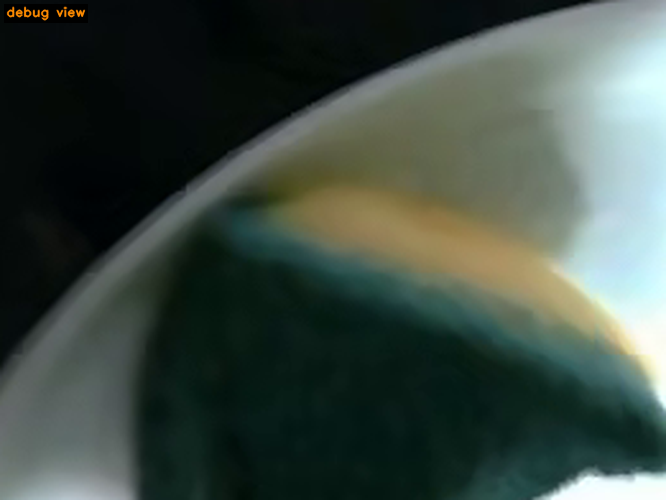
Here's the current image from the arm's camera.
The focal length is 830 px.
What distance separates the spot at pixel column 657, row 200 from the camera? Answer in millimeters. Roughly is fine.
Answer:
103 millimetres
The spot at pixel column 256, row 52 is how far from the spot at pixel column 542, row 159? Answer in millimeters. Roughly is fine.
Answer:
35 millimetres
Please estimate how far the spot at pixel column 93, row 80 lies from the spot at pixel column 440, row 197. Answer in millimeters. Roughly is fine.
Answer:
41 millimetres
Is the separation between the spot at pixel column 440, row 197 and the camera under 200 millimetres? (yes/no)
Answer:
yes
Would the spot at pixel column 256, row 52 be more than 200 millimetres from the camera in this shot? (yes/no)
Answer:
no
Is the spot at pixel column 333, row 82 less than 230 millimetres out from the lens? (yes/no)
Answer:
yes
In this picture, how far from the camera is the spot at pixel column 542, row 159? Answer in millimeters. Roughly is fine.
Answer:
99 millimetres
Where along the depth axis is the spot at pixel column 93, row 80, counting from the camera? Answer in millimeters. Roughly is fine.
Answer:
88 millimetres
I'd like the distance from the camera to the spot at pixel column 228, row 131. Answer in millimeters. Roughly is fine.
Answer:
93 millimetres
